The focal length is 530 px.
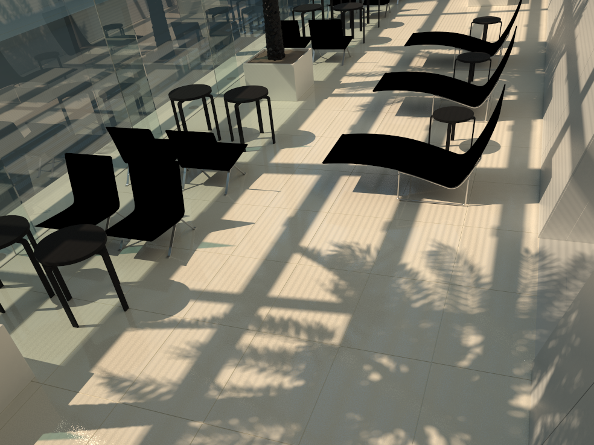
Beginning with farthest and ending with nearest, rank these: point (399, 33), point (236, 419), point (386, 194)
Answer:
point (399, 33) > point (386, 194) > point (236, 419)

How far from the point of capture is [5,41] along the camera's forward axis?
252 inches

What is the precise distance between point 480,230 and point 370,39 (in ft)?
28.3

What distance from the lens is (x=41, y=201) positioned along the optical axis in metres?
6.91

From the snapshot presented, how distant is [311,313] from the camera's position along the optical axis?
5.08m

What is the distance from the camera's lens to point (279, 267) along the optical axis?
581 cm

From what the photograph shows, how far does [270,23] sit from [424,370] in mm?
7690

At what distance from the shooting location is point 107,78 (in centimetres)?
800

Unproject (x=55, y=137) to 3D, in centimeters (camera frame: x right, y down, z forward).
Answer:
(-311, -107, 711)

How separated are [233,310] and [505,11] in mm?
12611

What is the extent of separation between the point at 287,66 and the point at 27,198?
17.1ft

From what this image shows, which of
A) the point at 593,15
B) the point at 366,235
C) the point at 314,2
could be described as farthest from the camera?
the point at 314,2

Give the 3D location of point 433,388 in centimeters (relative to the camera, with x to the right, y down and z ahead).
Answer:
(112, 134, 413)

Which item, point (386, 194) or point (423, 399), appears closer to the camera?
point (423, 399)

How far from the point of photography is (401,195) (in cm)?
693

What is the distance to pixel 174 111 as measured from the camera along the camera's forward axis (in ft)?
29.8

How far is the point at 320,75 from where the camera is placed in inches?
455

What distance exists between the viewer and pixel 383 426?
12.6 ft

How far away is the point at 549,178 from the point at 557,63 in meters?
3.71

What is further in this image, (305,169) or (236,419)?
(305,169)

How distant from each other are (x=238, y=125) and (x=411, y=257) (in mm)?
3848

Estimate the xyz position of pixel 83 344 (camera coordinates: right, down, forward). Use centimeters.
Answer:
(-208, 118, 500)

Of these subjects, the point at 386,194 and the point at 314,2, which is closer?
the point at 386,194
